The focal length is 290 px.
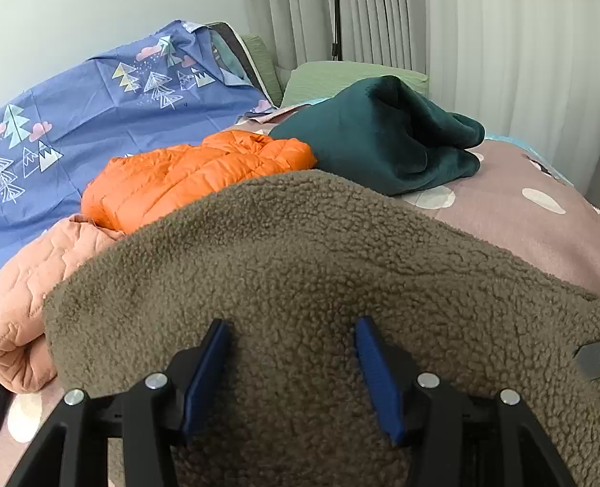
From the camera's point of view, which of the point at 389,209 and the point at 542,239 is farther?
the point at 542,239

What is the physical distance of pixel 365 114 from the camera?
299 mm

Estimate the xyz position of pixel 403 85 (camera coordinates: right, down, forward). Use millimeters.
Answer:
(122, -186, 293)

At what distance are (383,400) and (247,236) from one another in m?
0.105

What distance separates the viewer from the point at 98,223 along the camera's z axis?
0.971ft

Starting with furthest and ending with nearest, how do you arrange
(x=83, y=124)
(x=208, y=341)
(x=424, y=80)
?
(x=424, y=80)
(x=83, y=124)
(x=208, y=341)

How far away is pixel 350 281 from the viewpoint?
12.6 cm

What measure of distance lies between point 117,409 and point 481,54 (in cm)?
121.1

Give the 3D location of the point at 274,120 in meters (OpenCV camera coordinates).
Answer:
(-0.066, -0.332, 0.737)

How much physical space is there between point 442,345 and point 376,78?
306mm

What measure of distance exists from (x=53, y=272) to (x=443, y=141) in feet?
1.584

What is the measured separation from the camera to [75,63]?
635 mm

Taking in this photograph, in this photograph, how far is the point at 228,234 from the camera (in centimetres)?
15.3

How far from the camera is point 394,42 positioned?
0.883m

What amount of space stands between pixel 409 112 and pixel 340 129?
3.49 inches

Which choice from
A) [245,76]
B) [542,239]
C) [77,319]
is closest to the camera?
[77,319]

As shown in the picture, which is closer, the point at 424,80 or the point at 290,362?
the point at 290,362

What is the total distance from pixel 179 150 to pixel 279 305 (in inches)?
14.32

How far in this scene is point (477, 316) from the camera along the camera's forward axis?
0.104 m

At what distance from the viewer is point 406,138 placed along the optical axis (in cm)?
30.7

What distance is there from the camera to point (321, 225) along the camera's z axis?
15.0cm

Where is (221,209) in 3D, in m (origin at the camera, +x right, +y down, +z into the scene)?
(-0.044, -0.019, 0.161)

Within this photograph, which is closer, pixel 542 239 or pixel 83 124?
pixel 542 239
